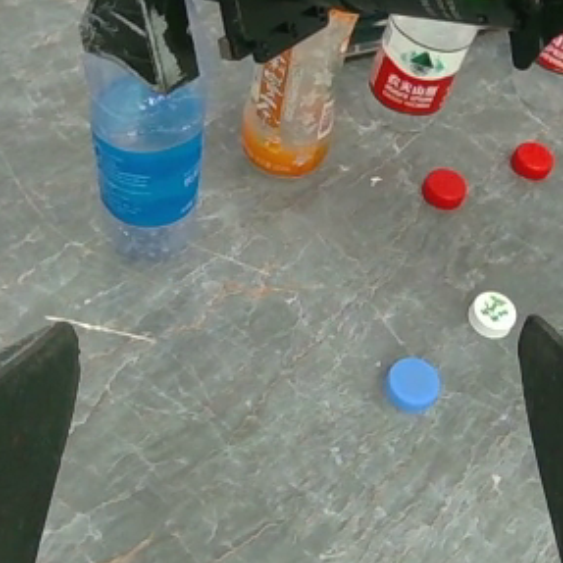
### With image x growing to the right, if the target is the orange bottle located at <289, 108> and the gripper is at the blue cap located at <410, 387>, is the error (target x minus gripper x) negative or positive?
negative

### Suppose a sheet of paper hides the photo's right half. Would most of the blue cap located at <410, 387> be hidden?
yes

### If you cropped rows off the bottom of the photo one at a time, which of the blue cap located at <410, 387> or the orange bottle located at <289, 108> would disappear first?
the blue cap

